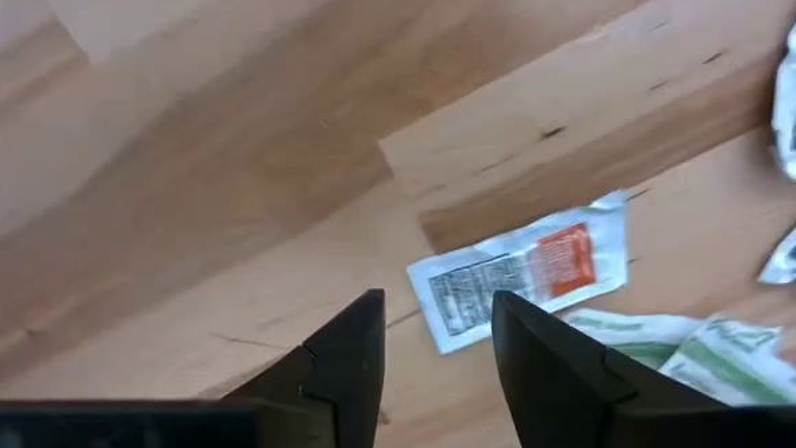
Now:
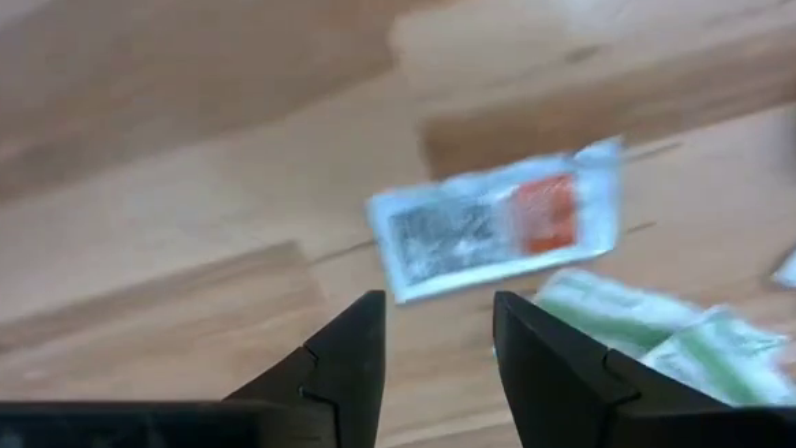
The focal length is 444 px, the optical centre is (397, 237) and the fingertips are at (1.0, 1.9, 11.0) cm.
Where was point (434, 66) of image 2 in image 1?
[423, 168]
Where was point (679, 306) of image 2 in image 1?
[682, 320]
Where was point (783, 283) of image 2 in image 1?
[769, 282]
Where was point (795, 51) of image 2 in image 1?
[732, 96]
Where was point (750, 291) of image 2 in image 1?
[741, 295]
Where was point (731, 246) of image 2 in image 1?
[716, 261]
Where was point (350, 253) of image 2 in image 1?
[402, 321]
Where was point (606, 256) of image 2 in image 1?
[622, 288]
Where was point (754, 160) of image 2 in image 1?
[720, 187]
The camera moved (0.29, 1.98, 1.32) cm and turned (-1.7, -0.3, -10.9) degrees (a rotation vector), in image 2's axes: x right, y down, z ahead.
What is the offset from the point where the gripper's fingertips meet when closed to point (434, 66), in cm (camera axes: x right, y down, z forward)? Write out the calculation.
In image 1: (423, 168)
Lens distortion: small
Without the rotation = (423, 168) rotated by (1.7, 0.3, 10.9) degrees = (439, 161)
Shift in y = 161 - 66 = 95 px
Pixels from centre = 161 - 237 = -76 px
Depth = (focal length × move down - pixels from centre × move ahead) / shift = (444 × 1.98 - (-76) × 1.32) / 95 = (879.12 - (-100.32)) / 95 = 979.44 / 95 = 10.3 cm
Right of the camera = (x - centre x) × depth / focal length = (434 - 397) × 10.3 / 444 = 0.9 cm
Down from the camera = (y - centre y) × depth / focal length = (66 - 237) × 10.3 / 444 = -4.0 cm
Offset = (right, down, depth) - fingertips = (0.9, -4.0, 10.3) - (1.0, 1.9, 11.0) = (-0.1, -5.9, -0.7) cm
Between the fingers? no
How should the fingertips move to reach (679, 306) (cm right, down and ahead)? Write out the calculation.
In image 1: (682, 320)
Lens distortion: small
Without the rotation = (682, 320) rotated by (1.7, 0.3, 10.9) degrees = (664, 359)
Shift in y = 359 - 306 = 53 px
Pixels from centre = 359 - 237 = 122 px
Depth = (focal length × move down - pixels from centre × move ahead) / shift = (444 × 1.98 - 122 × 1.32) / 53 = (879.12 - 161.04) / 53 = 718.08 / 53 = 13.5 cm
Right of the camera = (x - centre x) × depth / focal length = (679 - 397) × 13.5 / 444 = 8.6 cm
Down from the camera = (y - centre y) × depth / focal length = (306 - 237) × 13.5 / 444 = 2.1 cm
Offset = (right, down, depth) - fingertips = (8.6, 2.1, 13.5) - (1.0, 1.9, 11.0) = (7.6, 0.2, 2.5) cm
Between the fingers? no
